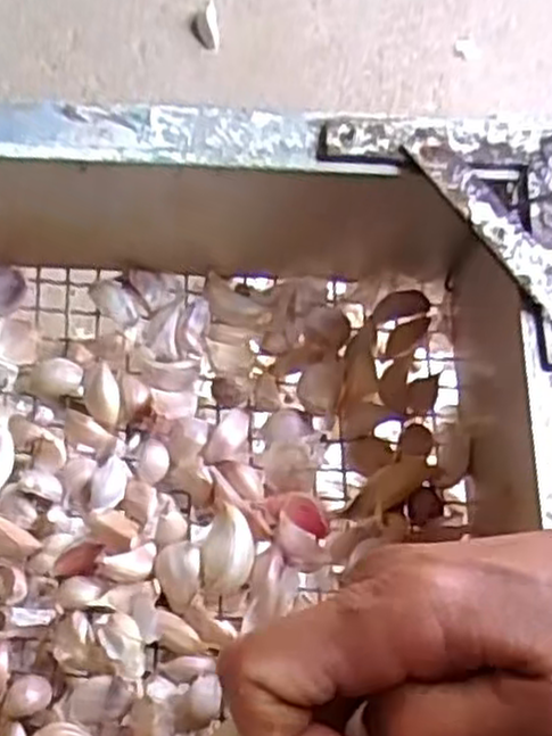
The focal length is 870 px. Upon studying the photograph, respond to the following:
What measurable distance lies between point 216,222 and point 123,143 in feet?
0.17

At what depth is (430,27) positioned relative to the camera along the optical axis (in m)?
0.69

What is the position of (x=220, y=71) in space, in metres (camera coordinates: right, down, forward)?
(-0.040, -0.192, 0.636)

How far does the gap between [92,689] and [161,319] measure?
6.45 inches

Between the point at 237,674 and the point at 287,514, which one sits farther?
the point at 287,514

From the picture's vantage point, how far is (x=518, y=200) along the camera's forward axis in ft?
1.10

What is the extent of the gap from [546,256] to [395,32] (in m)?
0.41

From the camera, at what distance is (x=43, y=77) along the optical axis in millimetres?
603

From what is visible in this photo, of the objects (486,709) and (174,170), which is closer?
(486,709)

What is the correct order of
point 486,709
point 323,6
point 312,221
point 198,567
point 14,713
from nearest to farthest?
point 486,709
point 14,713
point 198,567
point 312,221
point 323,6

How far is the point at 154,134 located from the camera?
334 millimetres

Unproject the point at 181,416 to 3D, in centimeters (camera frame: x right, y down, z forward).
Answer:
(-4.0, 2.2, 36.5)

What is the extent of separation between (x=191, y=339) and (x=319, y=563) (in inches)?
4.48

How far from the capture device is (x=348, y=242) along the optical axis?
15.30 inches

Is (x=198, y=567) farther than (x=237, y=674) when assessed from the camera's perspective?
Yes

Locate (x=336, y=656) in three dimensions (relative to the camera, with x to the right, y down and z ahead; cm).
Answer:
(1.5, 6.9, 19.9)

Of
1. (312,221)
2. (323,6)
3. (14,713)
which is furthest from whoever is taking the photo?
(323,6)

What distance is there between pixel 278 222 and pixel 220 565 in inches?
5.53

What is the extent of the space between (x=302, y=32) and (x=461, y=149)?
0.35 m

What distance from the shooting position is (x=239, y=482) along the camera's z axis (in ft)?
1.15

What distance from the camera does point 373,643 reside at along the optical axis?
198 millimetres

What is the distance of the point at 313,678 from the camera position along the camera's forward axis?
20.0cm

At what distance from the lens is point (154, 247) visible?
0.39m
